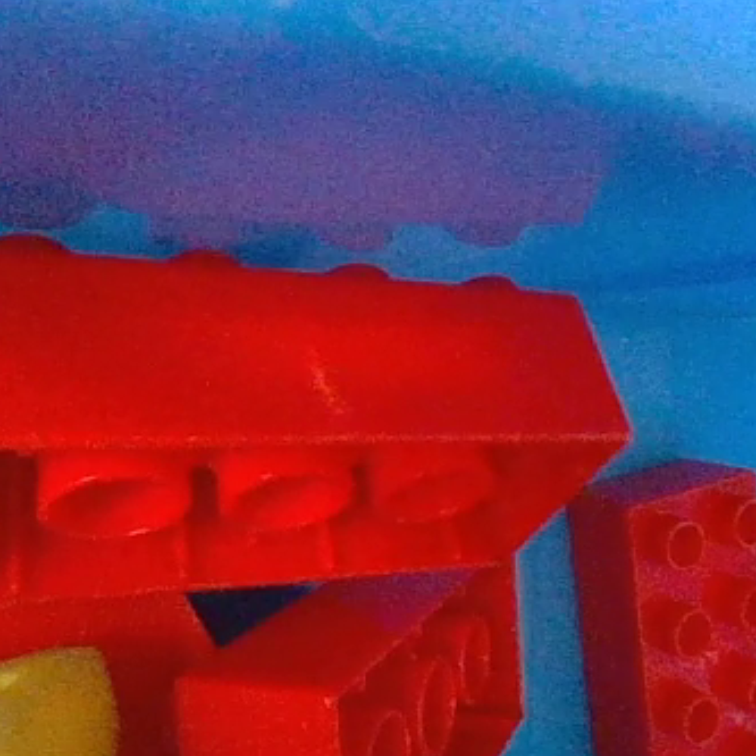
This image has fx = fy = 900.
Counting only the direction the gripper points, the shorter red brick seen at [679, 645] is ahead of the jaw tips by 5.2cm.
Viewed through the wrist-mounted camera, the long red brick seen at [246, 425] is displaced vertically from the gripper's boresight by 3.5cm up.
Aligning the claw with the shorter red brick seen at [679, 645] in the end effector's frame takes 3.6cm right and 4.2cm down.
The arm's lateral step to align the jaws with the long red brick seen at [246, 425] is 1.9cm left.
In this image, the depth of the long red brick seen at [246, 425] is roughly 7.3cm.
